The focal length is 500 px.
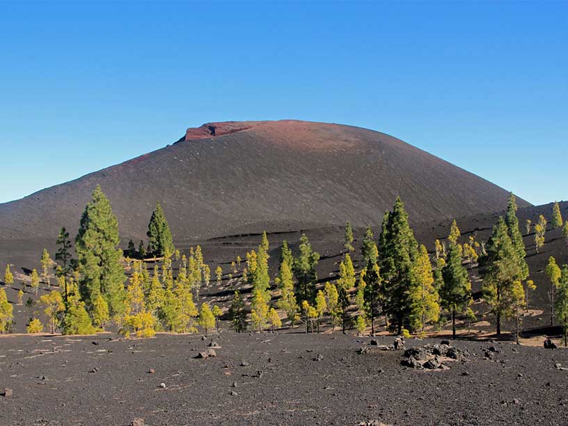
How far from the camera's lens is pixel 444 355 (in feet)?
76.0

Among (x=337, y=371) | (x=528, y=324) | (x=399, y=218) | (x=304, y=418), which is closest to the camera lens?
(x=304, y=418)

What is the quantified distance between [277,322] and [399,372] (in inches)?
1795

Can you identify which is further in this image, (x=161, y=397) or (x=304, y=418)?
(x=161, y=397)

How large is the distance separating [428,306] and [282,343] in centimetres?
2263

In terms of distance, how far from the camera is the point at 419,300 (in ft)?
145

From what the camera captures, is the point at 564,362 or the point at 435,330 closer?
the point at 564,362

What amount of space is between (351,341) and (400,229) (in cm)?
1691

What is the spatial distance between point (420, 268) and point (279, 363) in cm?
2530

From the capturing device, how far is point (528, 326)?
197ft

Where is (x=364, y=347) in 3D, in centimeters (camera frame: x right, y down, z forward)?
(411, 689, 2533)

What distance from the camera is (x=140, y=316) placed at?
37.7 metres

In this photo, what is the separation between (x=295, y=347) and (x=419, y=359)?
8445mm

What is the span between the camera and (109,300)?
45.6m

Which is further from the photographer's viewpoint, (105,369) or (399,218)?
(399,218)

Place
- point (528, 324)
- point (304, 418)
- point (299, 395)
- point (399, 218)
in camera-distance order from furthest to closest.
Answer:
point (528, 324) > point (399, 218) > point (299, 395) > point (304, 418)

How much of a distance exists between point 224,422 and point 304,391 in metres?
4.36

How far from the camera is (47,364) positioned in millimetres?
24354

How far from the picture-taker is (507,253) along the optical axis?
4659 cm

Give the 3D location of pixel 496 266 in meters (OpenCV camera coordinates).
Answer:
(19.94, 5.06, 46.56)

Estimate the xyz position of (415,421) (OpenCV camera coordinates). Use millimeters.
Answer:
(3813, 6031, 14351)

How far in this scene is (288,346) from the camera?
1156 inches

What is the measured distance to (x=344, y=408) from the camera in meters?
15.9
